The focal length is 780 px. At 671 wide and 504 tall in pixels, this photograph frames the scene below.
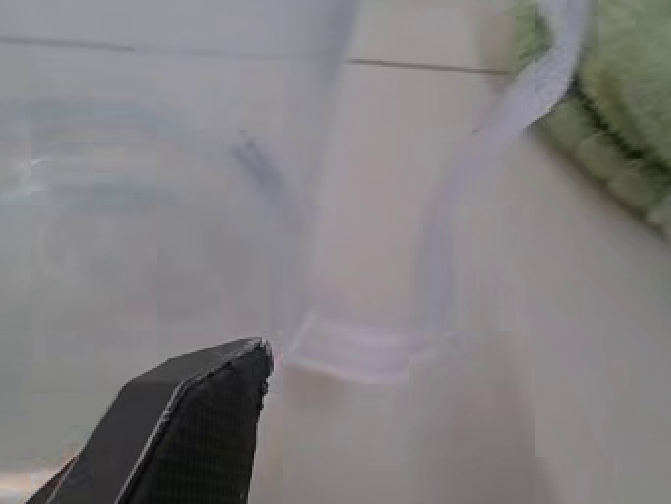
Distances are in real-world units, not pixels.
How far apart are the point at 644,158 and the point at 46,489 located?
7.56 inches

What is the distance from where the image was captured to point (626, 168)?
0.704 feet

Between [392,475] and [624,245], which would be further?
[624,245]

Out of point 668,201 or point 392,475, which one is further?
point 668,201

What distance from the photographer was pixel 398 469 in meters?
0.141

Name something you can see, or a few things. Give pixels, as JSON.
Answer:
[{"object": "empty glass bowl", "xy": [34, 290]}]

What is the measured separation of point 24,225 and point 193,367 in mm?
101

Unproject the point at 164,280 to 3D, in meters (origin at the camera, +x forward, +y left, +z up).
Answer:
(0.163, 0.035, -0.006)

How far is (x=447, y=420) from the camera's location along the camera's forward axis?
5.98 inches

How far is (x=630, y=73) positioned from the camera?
0.665 ft

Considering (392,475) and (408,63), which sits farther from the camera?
(408,63)

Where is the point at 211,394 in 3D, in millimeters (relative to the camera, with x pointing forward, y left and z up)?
(77, 12, -14)

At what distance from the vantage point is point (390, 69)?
0.228 metres

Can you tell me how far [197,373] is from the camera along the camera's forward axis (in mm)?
79

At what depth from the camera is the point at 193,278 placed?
0.539 feet

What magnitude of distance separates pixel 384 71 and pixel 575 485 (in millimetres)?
131

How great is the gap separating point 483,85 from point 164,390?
0.187m

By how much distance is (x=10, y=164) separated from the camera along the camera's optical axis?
179mm
